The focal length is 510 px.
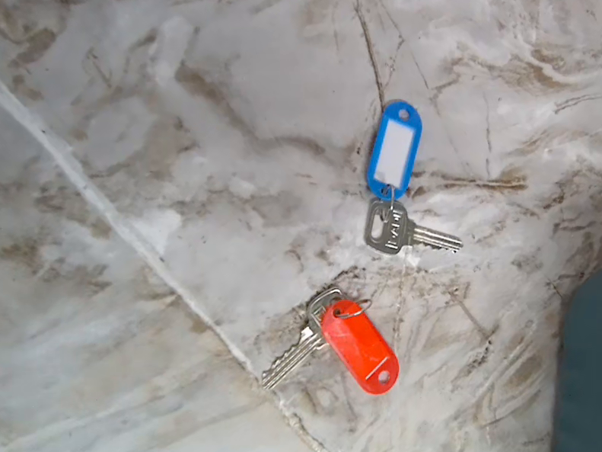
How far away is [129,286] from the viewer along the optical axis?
22.9 cm

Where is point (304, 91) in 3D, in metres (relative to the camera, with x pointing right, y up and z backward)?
(0.004, 0.058, -0.248)

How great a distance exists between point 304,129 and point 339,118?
0.059 feet

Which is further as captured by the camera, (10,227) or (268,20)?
(268,20)

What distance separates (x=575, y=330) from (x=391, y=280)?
10.2 centimetres

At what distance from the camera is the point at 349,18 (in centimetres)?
25.5

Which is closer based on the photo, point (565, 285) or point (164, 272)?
point (164, 272)

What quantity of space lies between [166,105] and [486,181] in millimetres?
156

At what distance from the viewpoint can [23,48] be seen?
0.232 meters

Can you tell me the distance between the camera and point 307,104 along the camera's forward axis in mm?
248

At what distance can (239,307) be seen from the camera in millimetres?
235

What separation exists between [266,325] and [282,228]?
0.041m

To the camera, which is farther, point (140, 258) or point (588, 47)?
point (588, 47)

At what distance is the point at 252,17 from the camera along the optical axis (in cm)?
24.7

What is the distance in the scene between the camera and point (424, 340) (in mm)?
247

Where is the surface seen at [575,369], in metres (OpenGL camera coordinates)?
(0.141, -0.070, -0.238)

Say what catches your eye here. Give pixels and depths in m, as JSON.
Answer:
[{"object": "blue-tagged key", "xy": [390, 161], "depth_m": 0.248}, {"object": "bench", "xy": [12, 99], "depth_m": 0.230}, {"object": "red-tagged key", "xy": [356, 344], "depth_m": 0.236}]

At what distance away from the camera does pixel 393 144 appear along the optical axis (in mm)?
249
